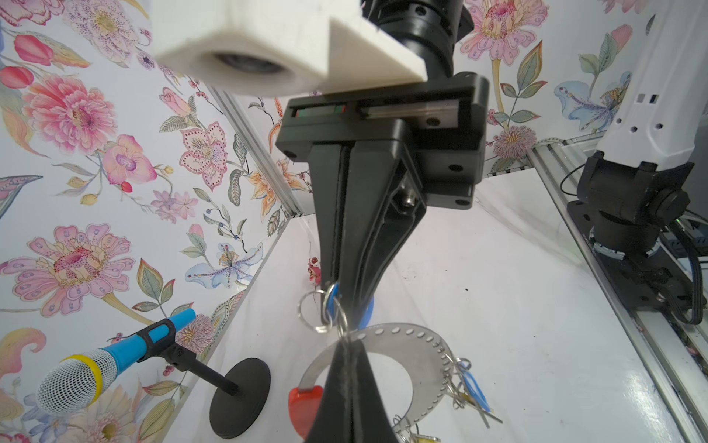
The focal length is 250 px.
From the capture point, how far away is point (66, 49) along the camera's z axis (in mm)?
453

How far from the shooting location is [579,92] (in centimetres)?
52.3

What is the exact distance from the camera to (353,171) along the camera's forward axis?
10.5 centimetres

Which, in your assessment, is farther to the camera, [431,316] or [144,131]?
[144,131]

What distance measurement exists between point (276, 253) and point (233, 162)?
0.284m

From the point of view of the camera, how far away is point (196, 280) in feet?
1.994

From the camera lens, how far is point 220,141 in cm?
71.3

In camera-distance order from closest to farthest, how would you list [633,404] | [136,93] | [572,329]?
[633,404], [572,329], [136,93]

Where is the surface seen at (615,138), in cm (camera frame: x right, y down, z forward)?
(30.6, -8.2, 28.5)

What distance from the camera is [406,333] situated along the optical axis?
11.9 cm

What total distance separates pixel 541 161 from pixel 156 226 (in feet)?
2.884

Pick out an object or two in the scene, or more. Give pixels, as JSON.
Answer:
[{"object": "keyring", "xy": [465, 390]}, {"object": "blue key tag", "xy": [369, 311]}]

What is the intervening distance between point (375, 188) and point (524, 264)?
425 millimetres

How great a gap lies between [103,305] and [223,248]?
26.2 centimetres

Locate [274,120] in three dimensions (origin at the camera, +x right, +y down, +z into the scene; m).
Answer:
(-0.226, -0.263, 0.741)

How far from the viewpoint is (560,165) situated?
1.753 ft

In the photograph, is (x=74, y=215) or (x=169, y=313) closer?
(x=74, y=215)

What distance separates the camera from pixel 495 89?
555 mm
